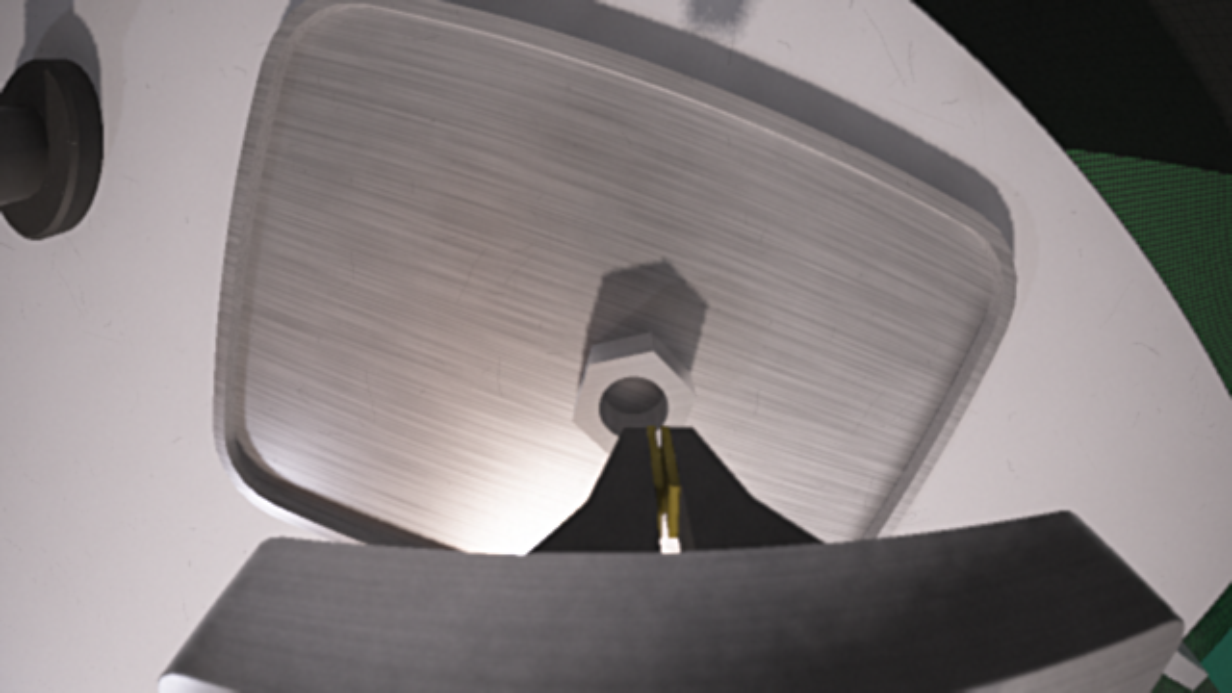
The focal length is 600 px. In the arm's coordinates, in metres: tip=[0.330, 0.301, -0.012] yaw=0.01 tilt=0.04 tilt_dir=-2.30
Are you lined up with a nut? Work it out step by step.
Nut: pixel (632, 362)
Going straight down, the gripper lands at: (650, 362)
Gap right in the picture ≈ -0.006 m
Gap up in the picture ≈ 0.000 m
Picture right, in the arm's axes = (cos(yaw), sin(yaw)) = (cos(0.01), sin(0.01)) = (1.000, 0.010)
Picture up, in the arm's axes = (-sin(yaw), cos(yaw)) = (-0.010, 1.000)
Move = gap right · picture right + gap up · picture up = -0.006 · (1.000, 0.010) + 0.000 · (-0.010, 1.000) = (-0.006, 0.000) m
New position = tip + move = (0.330, 0.301) + (-0.006, 0.000) = (0.324, 0.301) m
Length of the move = √((-0.006)² + 0.000²) = 0.006 m
Lined up (within 0.02 m)? 0.006 < 0.02, so yes
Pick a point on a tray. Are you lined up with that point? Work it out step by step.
Tray: pixel (553, 237)
Going straight down, the gripper lands at: (650, 362)
Gap right in the picture ≈ -0.034 m
Gap up in the picture ≈ 0.039 m
Picture right, in the arm's axes = (cos(yaw), sin(yaw)) = (cos(0.01), sin(0.01)) = (1.000, 0.010)
Picture up, in the arm's axes = (-sin(yaw), cos(yaw)) = (-0.010, 1.000)
Move = gap right · picture right + gap up · picture up = -0.034 · (1.000, 0.010) + 0.039 · (-0.010, 1.000) = (-0.034, 0.039) m
New position = tip + move = (0.330, 0.301) + (-0.034, 0.039) = (0.296, 0.340) m
Length of the move = √((-0.034)² + 0.039²) = 0.052 m
Lined up (within 0.02 m)? 0.052 ≥ 0.02, so no
